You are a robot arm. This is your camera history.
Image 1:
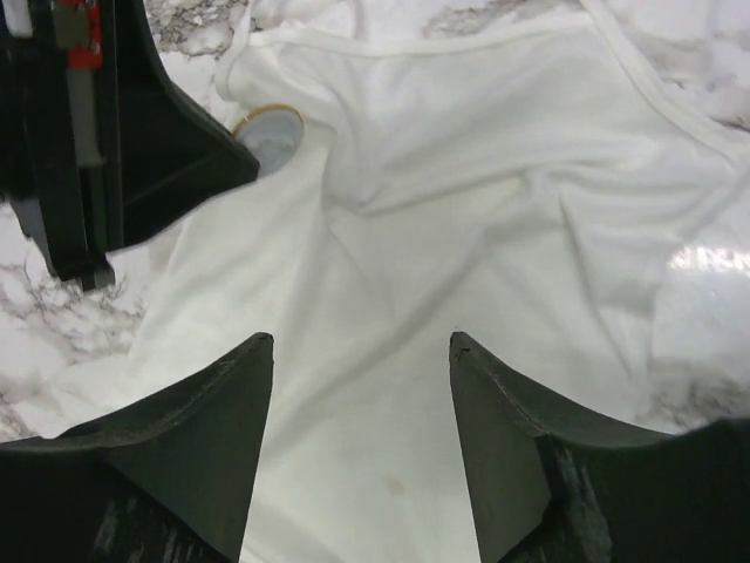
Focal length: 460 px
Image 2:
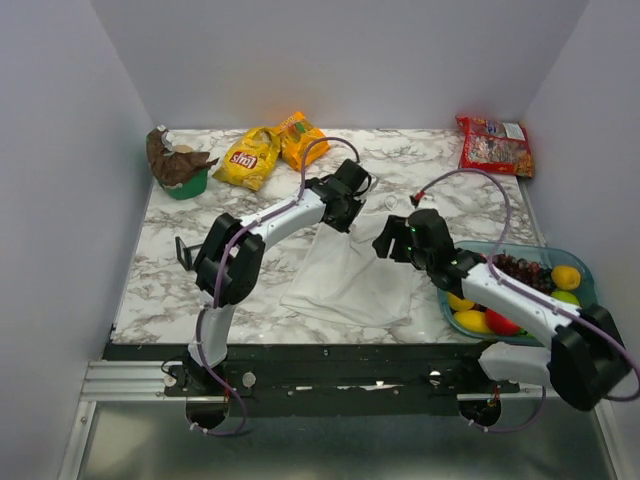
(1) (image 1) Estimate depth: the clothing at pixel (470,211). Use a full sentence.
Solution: The estimated depth of the clothing at pixel (470,211) from the camera is 23.8 cm.
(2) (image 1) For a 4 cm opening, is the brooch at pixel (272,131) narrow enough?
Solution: Yes
